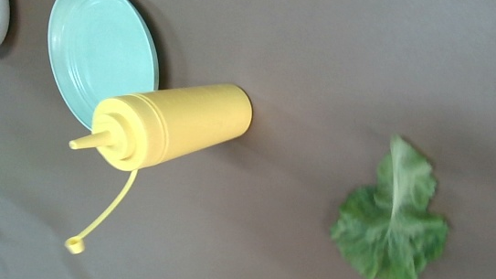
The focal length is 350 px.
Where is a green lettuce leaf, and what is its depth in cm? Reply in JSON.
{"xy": [385, 231], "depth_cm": 37.2}
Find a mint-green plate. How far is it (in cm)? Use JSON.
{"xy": [102, 51], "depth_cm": 48.5}
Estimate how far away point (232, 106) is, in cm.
38.2
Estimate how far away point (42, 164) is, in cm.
63.9
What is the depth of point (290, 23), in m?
0.366
